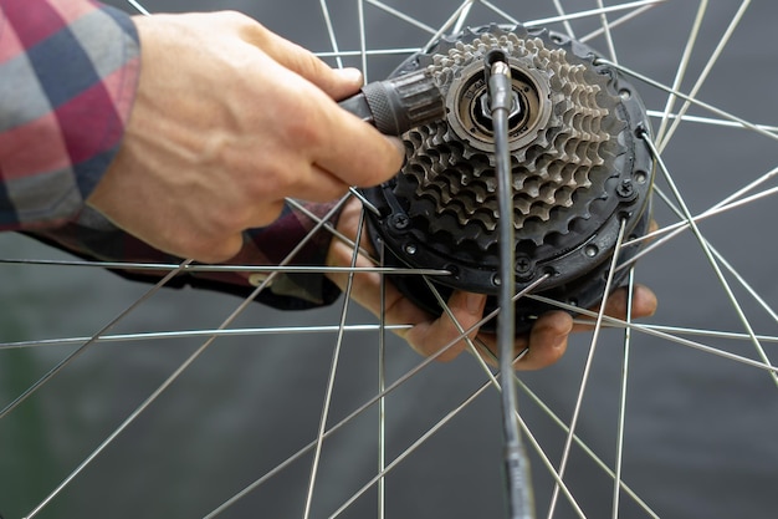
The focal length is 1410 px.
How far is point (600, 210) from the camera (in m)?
0.656
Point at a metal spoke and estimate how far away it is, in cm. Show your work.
Pixel: (710, 255)
Endpoints: (645, 136), (777, 385)
Span in pixels = √((777 − 645)² + (385 − 136)²) = 282 px
Real span ≈ 13.5 cm
Distance from the camera = focal length × real span ÷ span in pixels = 1410 × 13.5 ÷ 282 = 67.5 cm
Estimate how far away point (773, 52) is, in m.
0.915
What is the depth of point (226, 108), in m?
0.563
